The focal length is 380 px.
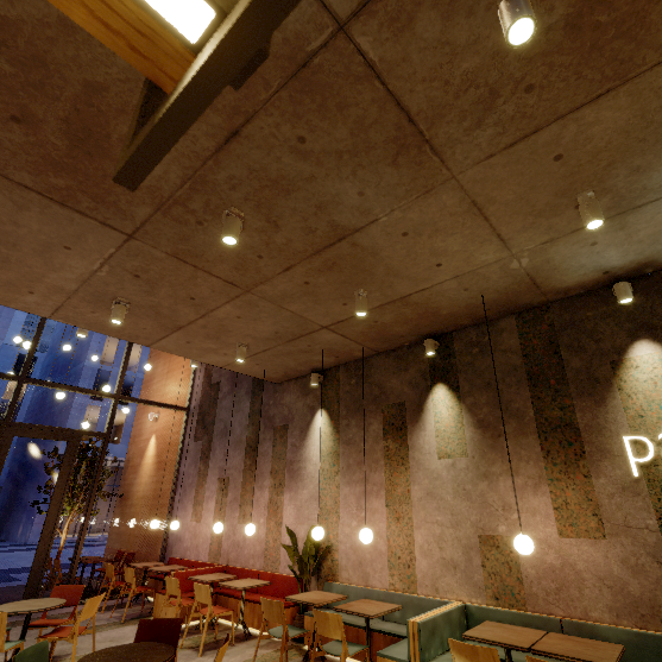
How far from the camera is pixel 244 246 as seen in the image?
14.2 feet

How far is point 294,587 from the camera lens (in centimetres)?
669

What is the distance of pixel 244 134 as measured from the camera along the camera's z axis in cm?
303

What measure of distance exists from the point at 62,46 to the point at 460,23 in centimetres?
248

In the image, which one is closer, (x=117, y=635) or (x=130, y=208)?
(x=130, y=208)

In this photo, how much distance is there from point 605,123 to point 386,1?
189cm

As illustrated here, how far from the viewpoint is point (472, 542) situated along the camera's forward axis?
5.00m

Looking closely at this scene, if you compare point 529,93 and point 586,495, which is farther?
point 586,495

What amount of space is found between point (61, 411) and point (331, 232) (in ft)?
118

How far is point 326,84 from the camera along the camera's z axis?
2.65 meters

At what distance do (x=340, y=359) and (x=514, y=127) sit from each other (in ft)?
17.2

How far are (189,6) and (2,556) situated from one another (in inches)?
1139

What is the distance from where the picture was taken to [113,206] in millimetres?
3800

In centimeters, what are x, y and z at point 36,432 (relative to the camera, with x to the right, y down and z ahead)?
(-657, 228, 883)

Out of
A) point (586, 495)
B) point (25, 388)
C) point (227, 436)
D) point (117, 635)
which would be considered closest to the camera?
point (586, 495)

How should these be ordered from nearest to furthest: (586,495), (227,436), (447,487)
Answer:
(586,495)
(447,487)
(227,436)

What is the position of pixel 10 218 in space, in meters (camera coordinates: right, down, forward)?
(-3.20, -1.12, 4.00)

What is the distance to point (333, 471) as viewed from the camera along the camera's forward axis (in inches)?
277

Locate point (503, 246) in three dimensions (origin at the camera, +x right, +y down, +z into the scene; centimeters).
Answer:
(194, -94, 418)

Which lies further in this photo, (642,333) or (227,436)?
(227,436)

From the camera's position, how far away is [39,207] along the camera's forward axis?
385 centimetres

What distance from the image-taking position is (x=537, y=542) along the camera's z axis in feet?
14.7

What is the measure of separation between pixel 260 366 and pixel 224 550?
4237 mm
